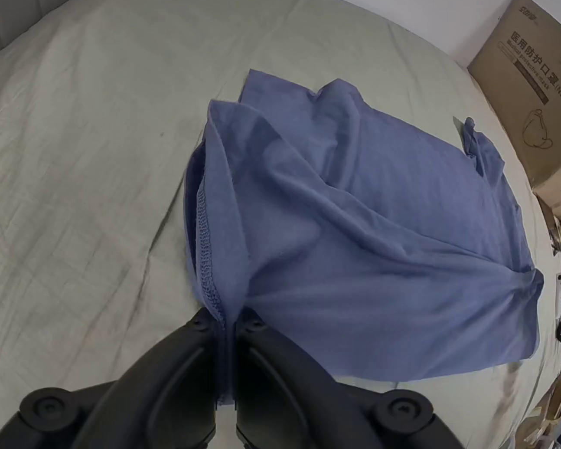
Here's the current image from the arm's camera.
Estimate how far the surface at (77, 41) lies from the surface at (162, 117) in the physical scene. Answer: 28 cm.
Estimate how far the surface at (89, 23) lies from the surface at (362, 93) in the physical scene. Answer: 51 cm.
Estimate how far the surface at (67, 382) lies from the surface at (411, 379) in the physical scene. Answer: 30 cm.
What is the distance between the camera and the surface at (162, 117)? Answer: 22 cm.
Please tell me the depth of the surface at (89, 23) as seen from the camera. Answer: 25 cm.
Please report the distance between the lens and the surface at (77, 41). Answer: 23 cm.
